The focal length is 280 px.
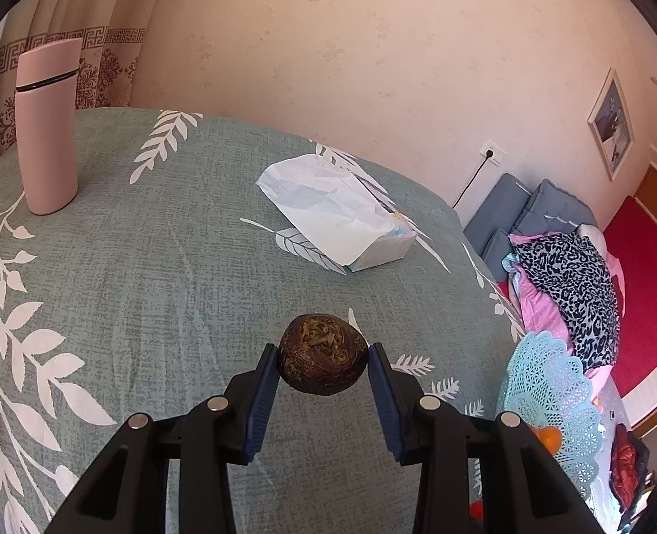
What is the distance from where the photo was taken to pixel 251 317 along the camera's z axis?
0.188 meters

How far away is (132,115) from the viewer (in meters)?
0.273

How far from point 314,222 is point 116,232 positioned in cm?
17.5

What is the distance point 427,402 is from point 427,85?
113.9cm

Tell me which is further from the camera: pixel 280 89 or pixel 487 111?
pixel 487 111

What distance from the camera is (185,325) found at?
161 mm

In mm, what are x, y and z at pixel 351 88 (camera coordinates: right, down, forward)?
(85, -631, 828)

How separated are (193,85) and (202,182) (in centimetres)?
72.5

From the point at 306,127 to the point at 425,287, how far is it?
818 millimetres

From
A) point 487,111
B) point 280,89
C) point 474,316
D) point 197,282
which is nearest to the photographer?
point 197,282

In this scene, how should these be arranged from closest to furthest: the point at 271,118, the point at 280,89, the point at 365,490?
the point at 365,490, the point at 280,89, the point at 271,118

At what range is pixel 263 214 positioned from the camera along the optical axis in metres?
0.272

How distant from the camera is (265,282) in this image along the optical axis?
21.3cm

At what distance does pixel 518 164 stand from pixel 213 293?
5.392 ft

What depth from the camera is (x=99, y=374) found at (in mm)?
110

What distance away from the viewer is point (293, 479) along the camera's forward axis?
123 millimetres

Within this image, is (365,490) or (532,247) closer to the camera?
(365,490)

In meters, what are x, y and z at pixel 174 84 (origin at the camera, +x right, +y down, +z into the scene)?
(-0.497, -0.608, 0.656)

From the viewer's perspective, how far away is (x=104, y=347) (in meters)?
0.122

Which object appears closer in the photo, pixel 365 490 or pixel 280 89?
pixel 365 490

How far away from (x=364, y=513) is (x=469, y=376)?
17.4 cm

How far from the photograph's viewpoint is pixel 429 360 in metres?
0.231

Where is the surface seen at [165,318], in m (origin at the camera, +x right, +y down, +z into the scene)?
(-0.107, 0.033, 0.157)
